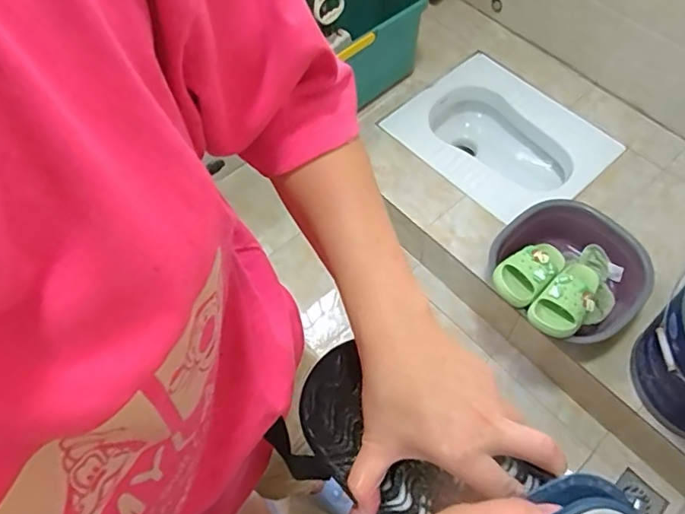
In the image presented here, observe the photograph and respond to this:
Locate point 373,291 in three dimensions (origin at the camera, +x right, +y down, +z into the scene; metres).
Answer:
(0.019, 0.020, 0.306)

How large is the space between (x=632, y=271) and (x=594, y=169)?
0.369m

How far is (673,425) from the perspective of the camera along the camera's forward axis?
958mm

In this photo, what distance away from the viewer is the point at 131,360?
0.692 ft

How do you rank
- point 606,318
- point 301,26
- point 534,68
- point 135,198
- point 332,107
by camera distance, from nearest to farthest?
point 135,198 → point 301,26 → point 332,107 → point 606,318 → point 534,68

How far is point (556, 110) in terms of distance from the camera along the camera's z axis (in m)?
1.404

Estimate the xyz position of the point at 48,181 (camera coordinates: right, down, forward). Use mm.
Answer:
(-90, -23, 174)

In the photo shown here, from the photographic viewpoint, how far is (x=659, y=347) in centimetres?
87.8

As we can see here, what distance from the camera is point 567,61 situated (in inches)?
57.17

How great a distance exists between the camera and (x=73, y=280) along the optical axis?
0.189m

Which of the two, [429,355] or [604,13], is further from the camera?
[604,13]

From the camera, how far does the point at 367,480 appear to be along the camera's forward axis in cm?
31.3

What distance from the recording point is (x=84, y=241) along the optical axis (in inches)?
7.40

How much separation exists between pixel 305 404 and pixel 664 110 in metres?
1.346

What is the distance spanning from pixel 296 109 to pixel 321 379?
0.582ft

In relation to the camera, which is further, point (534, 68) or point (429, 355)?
point (534, 68)

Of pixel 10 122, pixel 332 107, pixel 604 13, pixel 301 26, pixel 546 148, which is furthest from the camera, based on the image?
pixel 546 148

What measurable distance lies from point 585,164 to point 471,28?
60.6 cm

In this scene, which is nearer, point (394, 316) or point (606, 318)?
point (394, 316)

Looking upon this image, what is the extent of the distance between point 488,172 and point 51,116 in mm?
1281

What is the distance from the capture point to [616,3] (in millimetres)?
1207

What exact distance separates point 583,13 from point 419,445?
1370mm

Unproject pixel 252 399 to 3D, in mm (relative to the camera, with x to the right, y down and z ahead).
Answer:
(-60, 98, 370)
